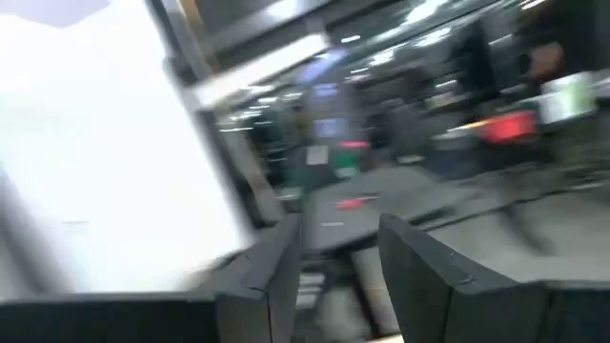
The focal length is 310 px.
Estimate depth: the surface at (164, 260).
[A] 1.93 metres [B] 1.21 metres [C] 3.09 metres
C
Please report the distance between the lens and the surface at (111, 249).
[A] 2.81 metres [B] 5.81 metres
A
which one closer to camera, the surface at (58, 181) or the surface at (581, 225)?
[A] the surface at (581, 225) [B] the surface at (58, 181)
A
the camera and the surface at (68, 96) more than 5 metres apart?
[A] No [B] Yes
A
